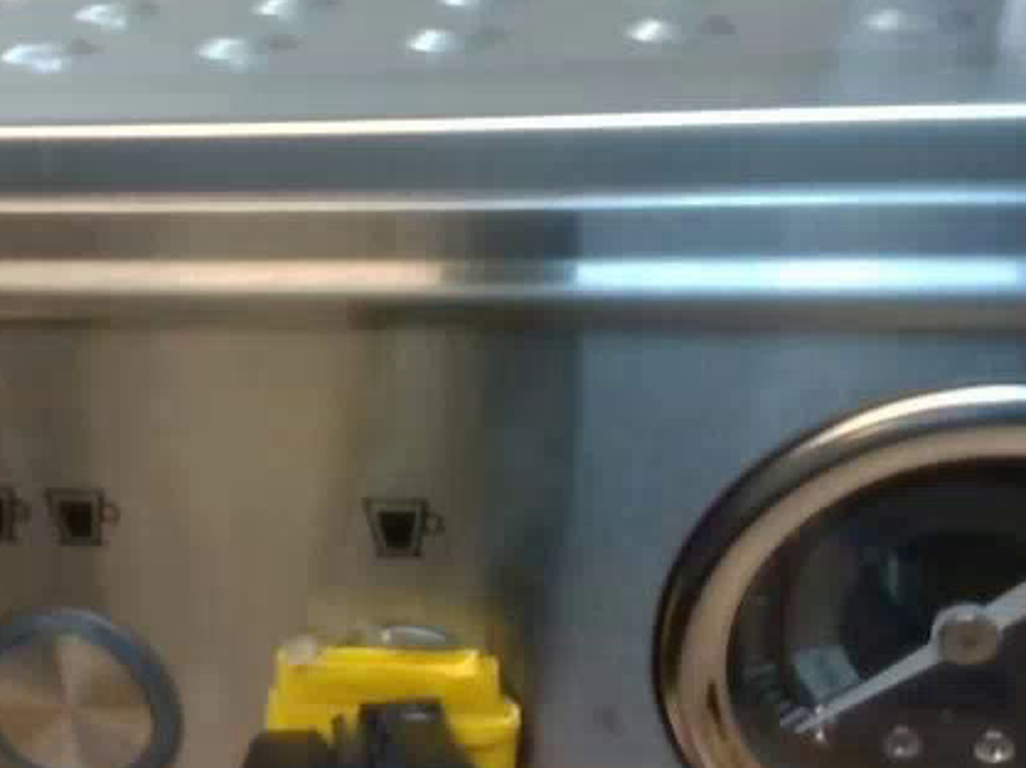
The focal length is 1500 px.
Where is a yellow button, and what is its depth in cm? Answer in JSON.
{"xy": [436, 685], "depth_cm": 12.0}
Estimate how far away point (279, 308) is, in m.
0.111
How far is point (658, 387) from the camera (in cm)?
10.8
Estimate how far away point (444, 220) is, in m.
0.105
